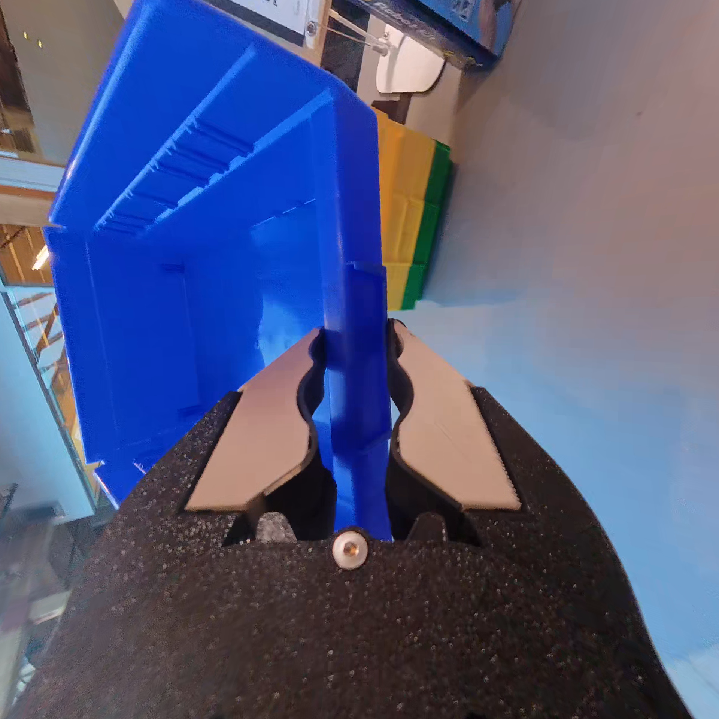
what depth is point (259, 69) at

Around 101 mm.

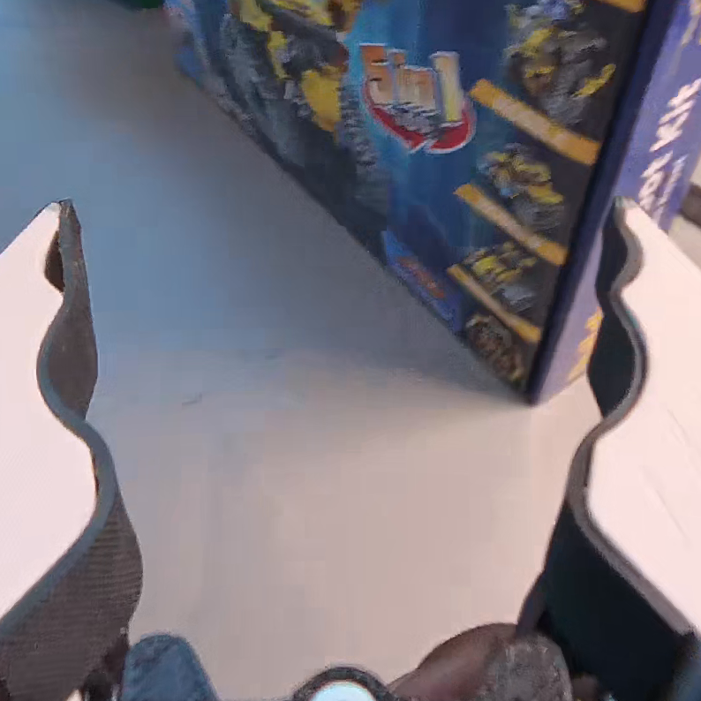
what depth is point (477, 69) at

Around 213 mm.

